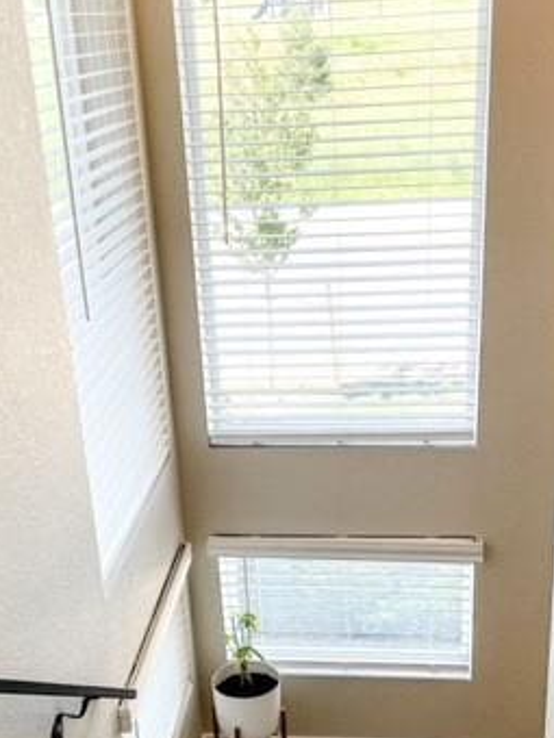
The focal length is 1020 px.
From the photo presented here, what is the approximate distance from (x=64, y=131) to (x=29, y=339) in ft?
2.02

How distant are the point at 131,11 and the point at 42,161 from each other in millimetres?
1131

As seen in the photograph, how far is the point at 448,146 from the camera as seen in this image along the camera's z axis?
3.18 m

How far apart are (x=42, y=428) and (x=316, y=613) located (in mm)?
1999

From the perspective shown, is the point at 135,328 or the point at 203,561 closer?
the point at 135,328

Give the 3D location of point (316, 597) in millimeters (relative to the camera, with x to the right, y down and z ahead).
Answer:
(148, 865, 3791)

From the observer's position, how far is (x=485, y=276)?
3.27m

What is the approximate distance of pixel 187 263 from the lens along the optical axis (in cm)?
337

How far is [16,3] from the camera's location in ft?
6.66

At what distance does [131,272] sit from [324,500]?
3.63 feet

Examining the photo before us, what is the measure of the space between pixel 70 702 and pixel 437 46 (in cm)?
211

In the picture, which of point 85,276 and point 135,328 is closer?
point 85,276

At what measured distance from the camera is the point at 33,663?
2002 millimetres

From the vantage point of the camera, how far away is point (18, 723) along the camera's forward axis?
1932 mm

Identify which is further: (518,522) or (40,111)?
(518,522)

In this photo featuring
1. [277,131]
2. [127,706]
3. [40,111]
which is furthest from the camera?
[277,131]

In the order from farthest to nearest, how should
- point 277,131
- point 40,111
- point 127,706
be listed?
point 277,131 → point 127,706 → point 40,111

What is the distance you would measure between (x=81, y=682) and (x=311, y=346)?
4.94ft

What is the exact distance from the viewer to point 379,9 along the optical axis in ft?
10.0

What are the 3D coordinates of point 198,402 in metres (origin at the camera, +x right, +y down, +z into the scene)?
(-0.27, 0.12, 3.53)

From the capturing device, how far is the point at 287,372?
348 cm

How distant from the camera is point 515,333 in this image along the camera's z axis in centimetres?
331

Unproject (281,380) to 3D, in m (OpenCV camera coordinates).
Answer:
(0.01, 0.04, 3.49)
